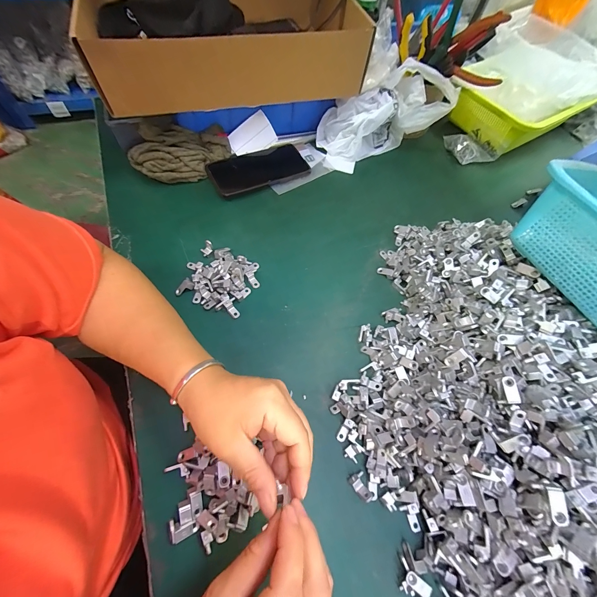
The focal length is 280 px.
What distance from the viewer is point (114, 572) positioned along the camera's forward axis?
29.3 cm

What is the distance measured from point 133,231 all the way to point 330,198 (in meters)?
0.303

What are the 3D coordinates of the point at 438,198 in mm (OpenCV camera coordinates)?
(236, -168, 475)

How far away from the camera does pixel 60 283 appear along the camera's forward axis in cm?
21.9

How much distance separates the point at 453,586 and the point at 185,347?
12.16 inches

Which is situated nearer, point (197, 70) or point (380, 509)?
point (380, 509)

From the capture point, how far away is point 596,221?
238 millimetres

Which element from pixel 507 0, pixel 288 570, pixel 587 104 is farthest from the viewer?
pixel 507 0

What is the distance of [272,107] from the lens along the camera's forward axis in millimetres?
440

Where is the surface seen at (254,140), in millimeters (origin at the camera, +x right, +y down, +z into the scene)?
(-74, -267, 473)

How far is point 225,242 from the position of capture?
0.403 meters

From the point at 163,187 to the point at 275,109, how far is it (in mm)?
217

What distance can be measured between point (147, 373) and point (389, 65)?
57.2cm

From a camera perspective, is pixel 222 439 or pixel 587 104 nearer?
pixel 222 439

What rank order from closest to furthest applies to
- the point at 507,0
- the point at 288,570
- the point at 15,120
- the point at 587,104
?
the point at 288,570 < the point at 587,104 < the point at 507,0 < the point at 15,120

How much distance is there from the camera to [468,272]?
1.045ft

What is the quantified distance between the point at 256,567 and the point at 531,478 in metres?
0.214

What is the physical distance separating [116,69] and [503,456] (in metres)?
0.604

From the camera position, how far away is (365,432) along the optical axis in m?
0.287

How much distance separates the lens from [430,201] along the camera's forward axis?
47.1cm

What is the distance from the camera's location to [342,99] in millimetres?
460

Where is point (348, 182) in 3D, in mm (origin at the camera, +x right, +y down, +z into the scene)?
(86, -198, 480)
